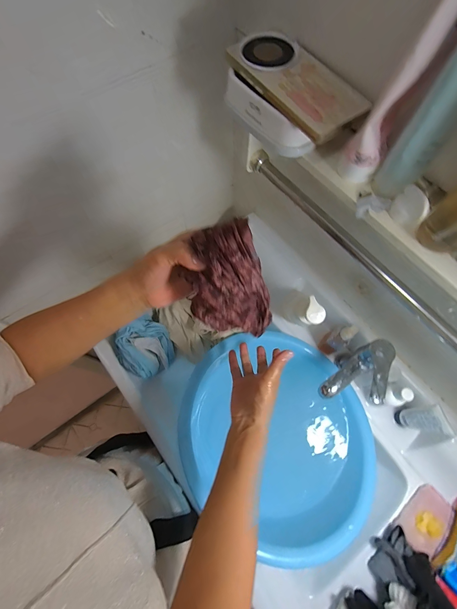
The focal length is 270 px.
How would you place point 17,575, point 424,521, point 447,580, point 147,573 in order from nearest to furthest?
1. point 17,575
2. point 147,573
3. point 447,580
4. point 424,521

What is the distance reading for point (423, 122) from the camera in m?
0.216

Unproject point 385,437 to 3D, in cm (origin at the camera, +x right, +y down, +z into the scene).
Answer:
(33.5, 28.5, 58.3)

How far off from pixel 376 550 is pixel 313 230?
625 millimetres

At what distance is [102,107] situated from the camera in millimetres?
380

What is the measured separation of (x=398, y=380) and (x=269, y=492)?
33.7cm

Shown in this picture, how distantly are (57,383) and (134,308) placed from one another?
1236mm

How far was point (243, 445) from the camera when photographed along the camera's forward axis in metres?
0.350

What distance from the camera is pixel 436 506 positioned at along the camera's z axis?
508mm

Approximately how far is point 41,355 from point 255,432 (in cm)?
28.7

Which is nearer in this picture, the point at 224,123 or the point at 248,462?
the point at 248,462

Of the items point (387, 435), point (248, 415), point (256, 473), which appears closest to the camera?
point (256, 473)

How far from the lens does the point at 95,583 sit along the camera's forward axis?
0.194m

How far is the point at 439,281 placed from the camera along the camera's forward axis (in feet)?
0.884

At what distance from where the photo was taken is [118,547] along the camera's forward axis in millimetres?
221

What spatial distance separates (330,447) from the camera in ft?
1.804

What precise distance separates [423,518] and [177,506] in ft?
1.471

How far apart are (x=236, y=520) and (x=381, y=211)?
36.8 centimetres

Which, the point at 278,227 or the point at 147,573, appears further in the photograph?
the point at 278,227

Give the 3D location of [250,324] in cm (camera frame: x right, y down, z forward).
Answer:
(2.6, 2.4, 32.1)

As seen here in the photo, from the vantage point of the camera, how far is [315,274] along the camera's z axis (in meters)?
0.612

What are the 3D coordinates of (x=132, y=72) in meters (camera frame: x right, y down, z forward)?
(-0.127, -0.309, 0.362)

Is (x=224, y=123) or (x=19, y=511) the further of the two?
(x=224, y=123)
